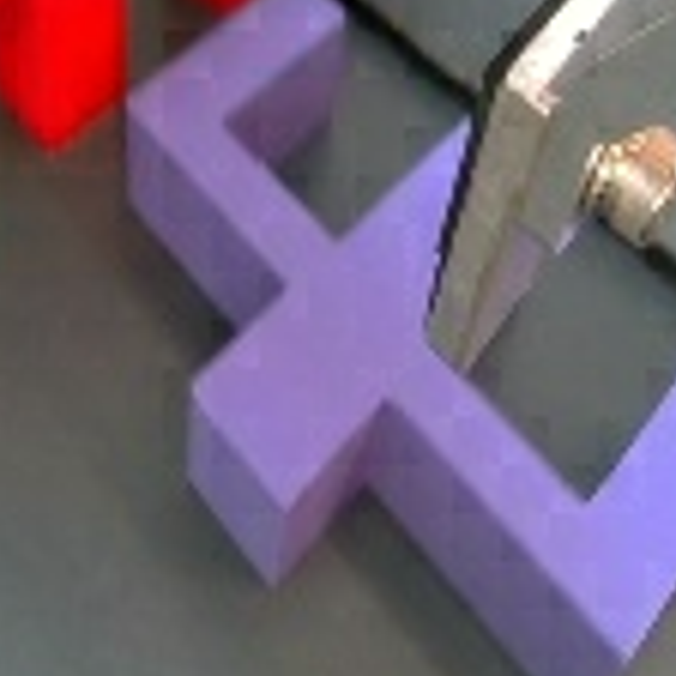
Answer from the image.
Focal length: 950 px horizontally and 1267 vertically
If I drew a straight line from the spot at pixel <371, 522> to the spot at pixel <353, 190>, how long would it be, in inches? Format: JSON

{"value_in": 3.3}

Determine whether the spot at pixel <371, 522> or the spot at pixel <522, 75> is closer to the camera. Format: JSON

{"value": "spot at pixel <522, 75>"}

What depth does the camera see the spot at pixel <51, 328> at, in inches? Format: JSON

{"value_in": 9.7}

